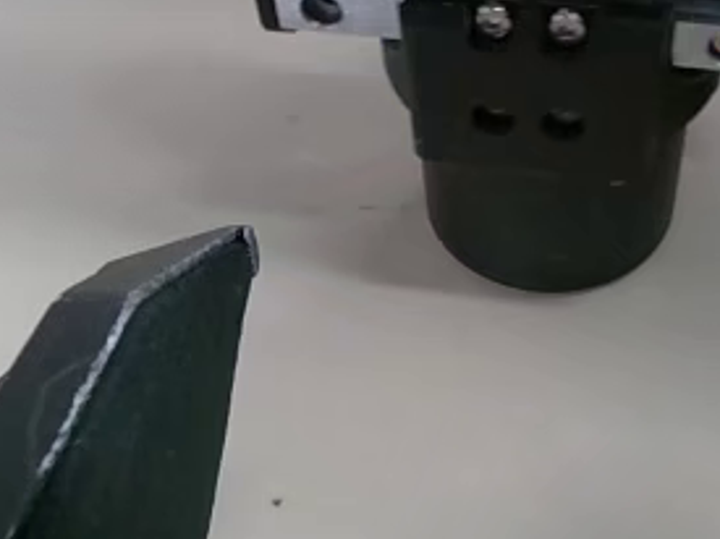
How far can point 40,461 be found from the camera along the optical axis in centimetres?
6.6

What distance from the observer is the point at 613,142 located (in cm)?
14.0

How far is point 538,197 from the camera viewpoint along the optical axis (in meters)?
0.163

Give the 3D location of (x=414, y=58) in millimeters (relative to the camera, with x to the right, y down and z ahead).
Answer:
(7, -29, 141)

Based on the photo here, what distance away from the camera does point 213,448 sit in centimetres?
9.6

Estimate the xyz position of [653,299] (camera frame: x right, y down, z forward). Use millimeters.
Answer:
(51, 5, 177)

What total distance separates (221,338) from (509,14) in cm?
6.1

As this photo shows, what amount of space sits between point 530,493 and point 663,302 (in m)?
0.044

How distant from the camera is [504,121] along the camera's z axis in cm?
14.7

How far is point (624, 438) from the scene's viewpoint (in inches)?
6.32

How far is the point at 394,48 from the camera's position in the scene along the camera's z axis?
163 millimetres

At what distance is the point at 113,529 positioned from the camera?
7.3cm

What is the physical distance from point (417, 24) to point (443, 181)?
4.3 cm

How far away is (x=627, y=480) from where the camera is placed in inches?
6.13

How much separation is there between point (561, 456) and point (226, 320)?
8.0cm

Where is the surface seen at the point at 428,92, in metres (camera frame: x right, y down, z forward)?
(0.009, -0.025, 0.144)
